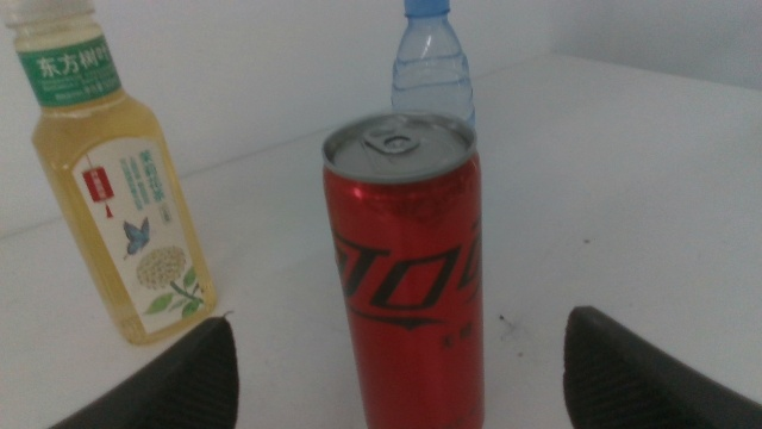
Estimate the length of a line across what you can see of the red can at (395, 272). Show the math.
Actual span: about 5.3 cm
Edges: (339, 274), (480, 269)
Span in pixels = sqrt((480 - 339)^2 + (274 - 269)^2) = 141 px
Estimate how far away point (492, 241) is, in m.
0.387
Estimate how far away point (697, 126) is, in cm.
51.5
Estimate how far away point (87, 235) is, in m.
0.286
